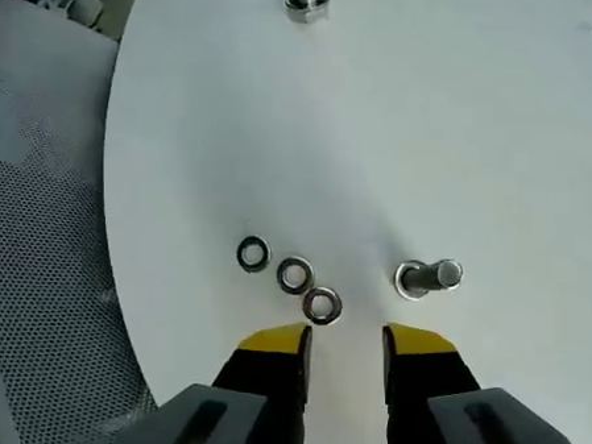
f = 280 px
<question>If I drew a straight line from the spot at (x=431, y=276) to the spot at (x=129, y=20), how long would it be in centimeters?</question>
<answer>roughly 44.6 cm</answer>
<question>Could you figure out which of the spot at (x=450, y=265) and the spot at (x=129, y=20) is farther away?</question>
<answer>Probably the spot at (x=129, y=20).</answer>
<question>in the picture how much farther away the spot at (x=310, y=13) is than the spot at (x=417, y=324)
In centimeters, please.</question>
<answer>By about 5.3 cm.</answer>
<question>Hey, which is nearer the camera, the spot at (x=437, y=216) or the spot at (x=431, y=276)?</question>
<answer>The spot at (x=431, y=276), I think.</answer>
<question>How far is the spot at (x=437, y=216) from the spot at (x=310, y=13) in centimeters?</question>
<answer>18.0 cm or so.</answer>
